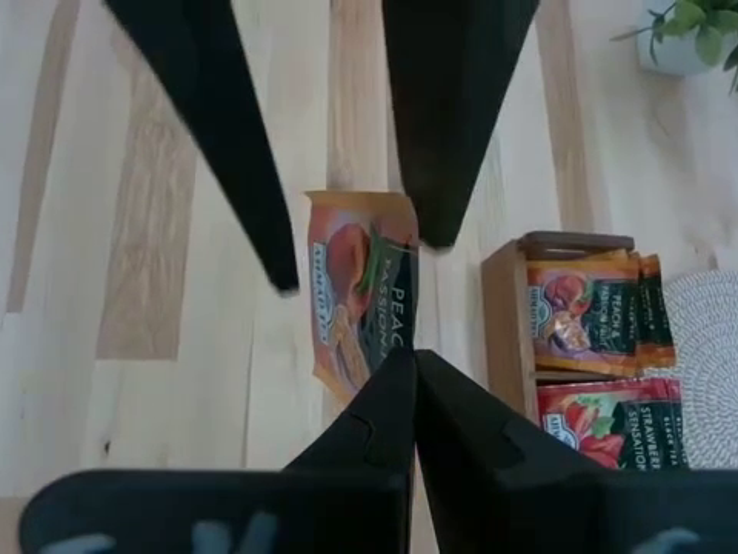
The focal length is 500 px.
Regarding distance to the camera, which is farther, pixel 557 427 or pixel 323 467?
pixel 557 427

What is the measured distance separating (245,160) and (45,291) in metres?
0.276

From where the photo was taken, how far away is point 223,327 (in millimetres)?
306

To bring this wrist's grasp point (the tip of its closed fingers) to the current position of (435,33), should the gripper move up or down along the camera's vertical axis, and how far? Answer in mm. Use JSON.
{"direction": "up", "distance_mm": 62}

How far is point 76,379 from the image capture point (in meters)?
0.282

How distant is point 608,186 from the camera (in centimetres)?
38.9

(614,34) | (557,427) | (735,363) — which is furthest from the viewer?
(614,34)

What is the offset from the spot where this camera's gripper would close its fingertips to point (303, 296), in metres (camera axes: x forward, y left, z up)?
(0.211, 0.051, 0.007)

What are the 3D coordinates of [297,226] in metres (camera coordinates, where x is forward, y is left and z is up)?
(0.334, 0.048, 0.033)

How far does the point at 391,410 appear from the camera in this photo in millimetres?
75

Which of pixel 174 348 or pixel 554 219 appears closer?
pixel 174 348

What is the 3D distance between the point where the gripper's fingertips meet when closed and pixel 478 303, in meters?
0.242

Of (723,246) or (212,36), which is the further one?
(723,246)

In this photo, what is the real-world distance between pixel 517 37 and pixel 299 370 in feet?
0.830

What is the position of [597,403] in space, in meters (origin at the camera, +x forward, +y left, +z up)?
(0.279, -0.128, -0.071)

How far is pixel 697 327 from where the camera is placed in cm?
36.0

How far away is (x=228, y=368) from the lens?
30.0cm

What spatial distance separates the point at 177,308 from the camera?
0.304 meters

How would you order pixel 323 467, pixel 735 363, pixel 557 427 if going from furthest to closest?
pixel 735 363, pixel 557 427, pixel 323 467

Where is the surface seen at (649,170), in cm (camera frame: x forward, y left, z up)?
(40.1, -22.5, 8.6)

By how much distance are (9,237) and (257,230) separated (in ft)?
0.951

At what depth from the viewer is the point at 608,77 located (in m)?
0.420

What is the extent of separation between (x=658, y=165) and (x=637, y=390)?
0.220 metres

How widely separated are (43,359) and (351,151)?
23.3cm

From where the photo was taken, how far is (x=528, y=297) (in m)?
0.303

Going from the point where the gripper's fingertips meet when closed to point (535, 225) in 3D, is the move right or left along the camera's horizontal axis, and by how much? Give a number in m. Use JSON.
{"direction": "right", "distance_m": 0.113}
